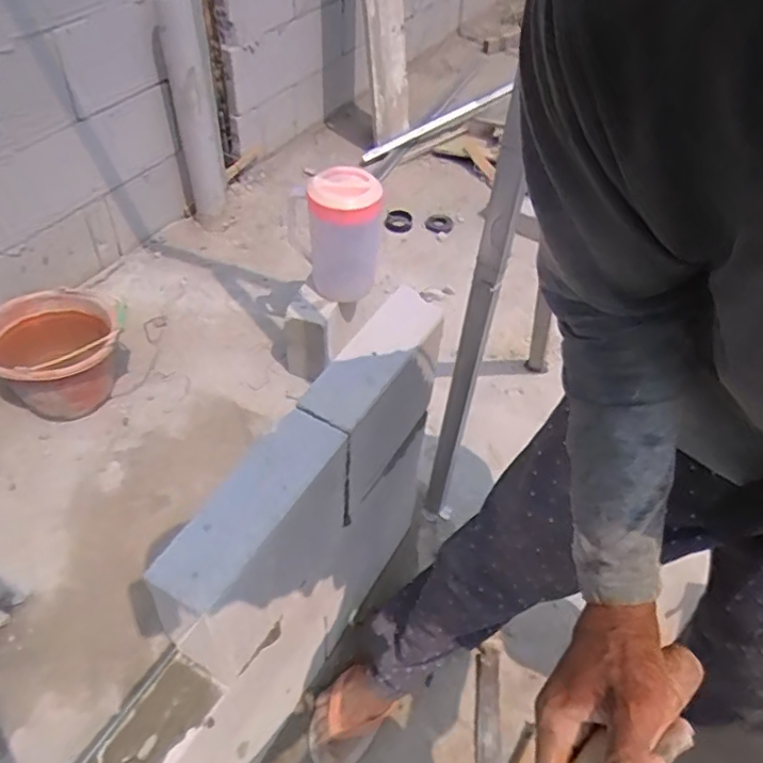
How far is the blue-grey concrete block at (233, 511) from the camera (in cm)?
69.8
